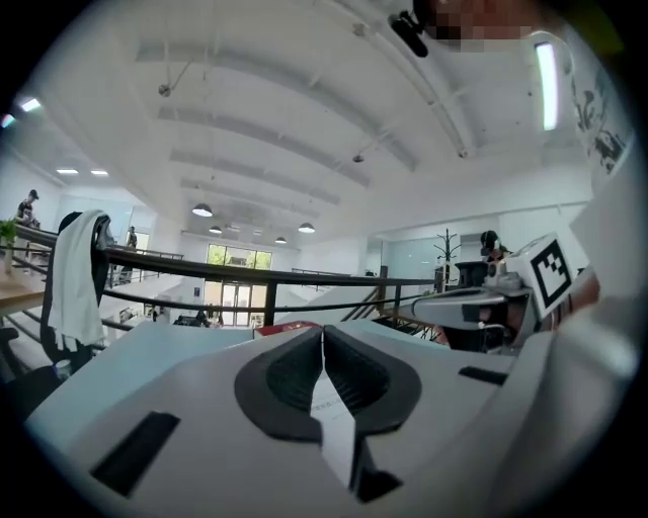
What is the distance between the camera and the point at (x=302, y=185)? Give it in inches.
Approximately 186.5 inches.

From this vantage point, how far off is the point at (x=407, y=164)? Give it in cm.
Approximately 295.5 centimeters.

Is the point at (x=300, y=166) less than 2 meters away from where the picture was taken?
No.

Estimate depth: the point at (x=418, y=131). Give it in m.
Approximately 2.132 meters.

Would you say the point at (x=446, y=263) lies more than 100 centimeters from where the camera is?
Yes.

